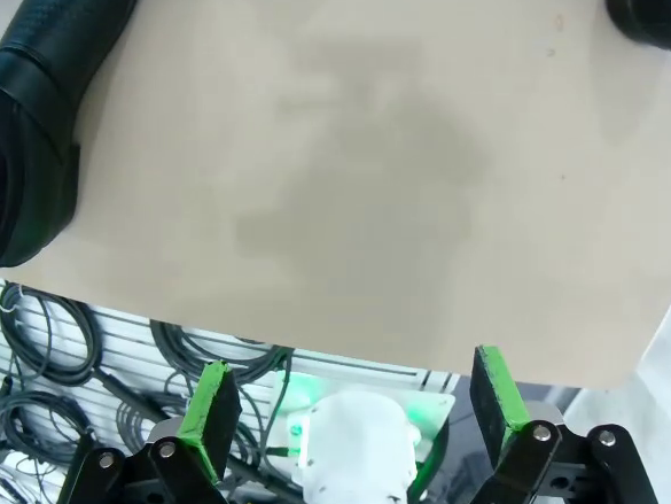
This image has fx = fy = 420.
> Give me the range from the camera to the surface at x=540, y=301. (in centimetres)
30.4 cm.
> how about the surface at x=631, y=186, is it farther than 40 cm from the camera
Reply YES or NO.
NO
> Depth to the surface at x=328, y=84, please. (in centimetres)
24.3 cm from the camera.
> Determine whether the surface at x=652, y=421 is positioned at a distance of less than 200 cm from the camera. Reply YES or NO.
YES
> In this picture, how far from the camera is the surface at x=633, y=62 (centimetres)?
Somewhere near 22.5 cm.
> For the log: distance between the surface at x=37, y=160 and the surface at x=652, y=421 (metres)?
roughly 1.586 m
